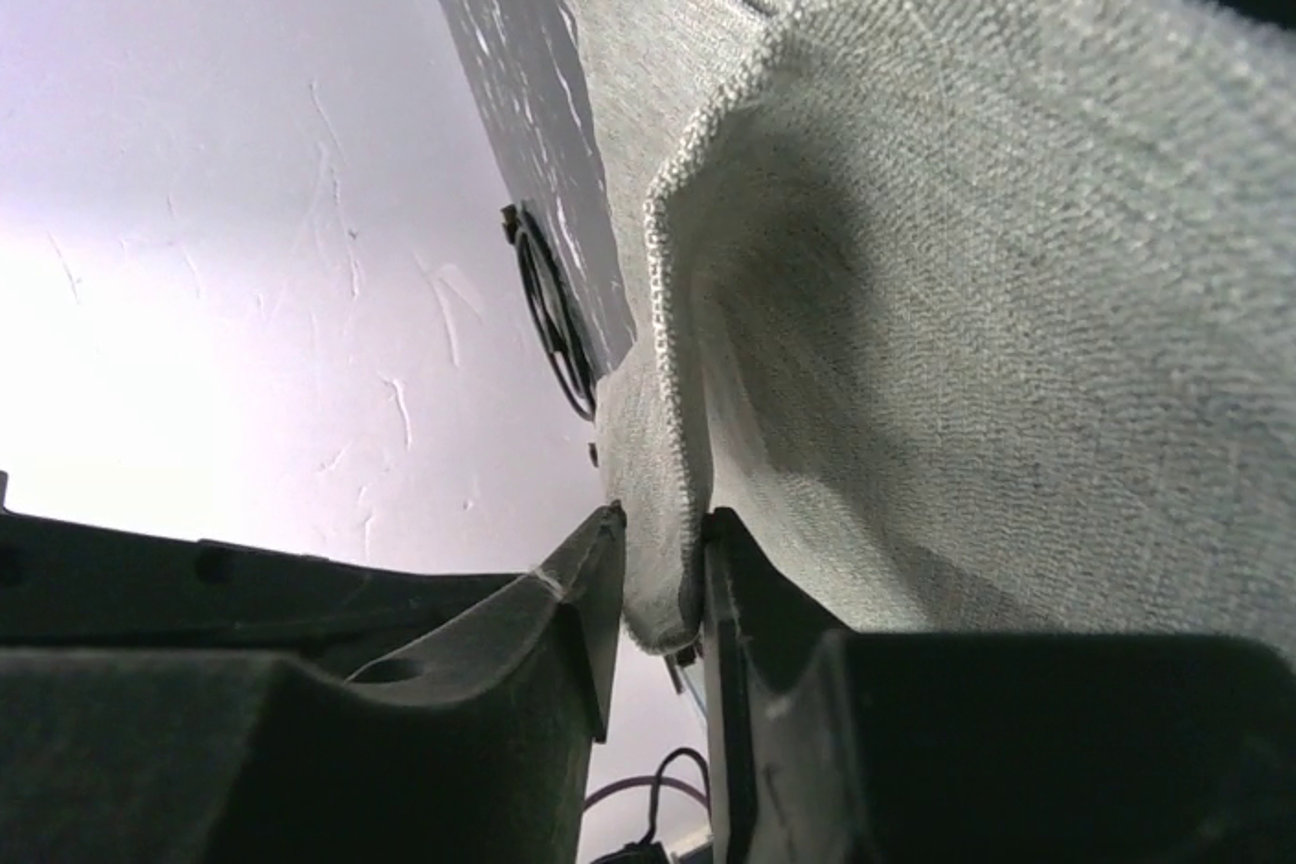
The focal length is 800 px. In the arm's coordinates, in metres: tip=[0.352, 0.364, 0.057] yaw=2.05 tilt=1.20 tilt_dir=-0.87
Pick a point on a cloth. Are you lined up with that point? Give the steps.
Cloth: pixel (1050, 243)
Going straight down, the gripper lands at: (824, 461)
Error right in the image ~ 0.018 m
Error up in the image ~ 0.082 m
Image right, in the arm's axes = (cos(yaw), sin(yaw)) = (cos(2.05), sin(2.05)) = (-0.461, 0.887)
Image up, in the arm's axes = (-sin(yaw), cos(yaw)) = (-0.887, -0.461)
Move = error right * image right + error up * image up = 0.018 * (-0.461, 0.887) + 0.082 * (-0.887, -0.461) = (-0.081, -0.022) m
Target = tip + move = (0.352, 0.364) + (-0.081, -0.022) = (0.271, 0.342) m
Distance to move = sqrt((-0.081)**2 + (-0.022)**2) = 0.084 m
Lined up (within 0.02 m)? 0.084 >= 0.02, so no
